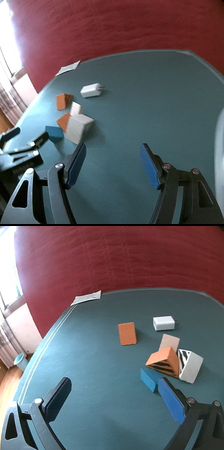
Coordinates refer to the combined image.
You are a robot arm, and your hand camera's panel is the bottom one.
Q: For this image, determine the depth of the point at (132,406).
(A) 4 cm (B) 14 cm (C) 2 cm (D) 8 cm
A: (B) 14 cm
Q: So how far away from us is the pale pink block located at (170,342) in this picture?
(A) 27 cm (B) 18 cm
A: (B) 18 cm
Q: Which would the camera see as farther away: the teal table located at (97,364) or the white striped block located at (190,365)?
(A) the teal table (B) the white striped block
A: (A) the teal table
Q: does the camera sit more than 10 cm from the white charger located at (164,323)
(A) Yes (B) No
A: (A) Yes
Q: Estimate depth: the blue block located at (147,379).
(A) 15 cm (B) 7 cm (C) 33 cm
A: (A) 15 cm
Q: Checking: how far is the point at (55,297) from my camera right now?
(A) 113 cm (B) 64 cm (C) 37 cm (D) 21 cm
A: (B) 64 cm
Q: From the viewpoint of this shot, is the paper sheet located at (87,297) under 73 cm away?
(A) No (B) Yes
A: (B) Yes
